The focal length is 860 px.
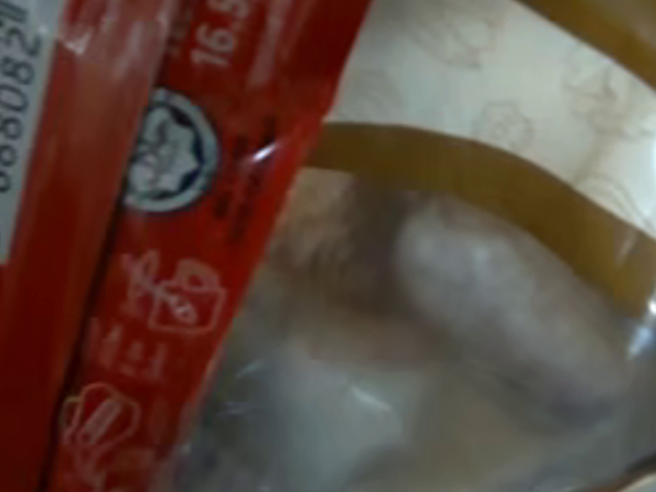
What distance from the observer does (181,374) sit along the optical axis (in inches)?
2.44

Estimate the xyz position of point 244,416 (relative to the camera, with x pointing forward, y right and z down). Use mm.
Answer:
(74, -7, 14)

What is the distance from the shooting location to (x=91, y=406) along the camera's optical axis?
63 millimetres

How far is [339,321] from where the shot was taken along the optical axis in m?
0.072

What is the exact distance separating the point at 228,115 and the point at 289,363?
0.084 feet

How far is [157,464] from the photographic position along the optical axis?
0.066 m

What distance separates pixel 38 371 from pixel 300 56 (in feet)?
0.097

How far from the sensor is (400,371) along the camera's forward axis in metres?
0.072

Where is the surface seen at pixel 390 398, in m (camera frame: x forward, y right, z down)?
(0.074, 0.005, 0.012)

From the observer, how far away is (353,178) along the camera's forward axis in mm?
63

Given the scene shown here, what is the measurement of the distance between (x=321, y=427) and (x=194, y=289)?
0.022m

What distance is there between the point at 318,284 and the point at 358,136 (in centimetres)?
1.5

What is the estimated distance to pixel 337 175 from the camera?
64mm

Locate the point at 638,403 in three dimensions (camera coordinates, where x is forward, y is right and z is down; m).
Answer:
(0.071, 0.025, 0.012)

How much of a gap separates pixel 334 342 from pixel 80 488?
0.074ft

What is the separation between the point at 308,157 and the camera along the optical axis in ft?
0.188

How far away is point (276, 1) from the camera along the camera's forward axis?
52 mm

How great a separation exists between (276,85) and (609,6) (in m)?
0.023
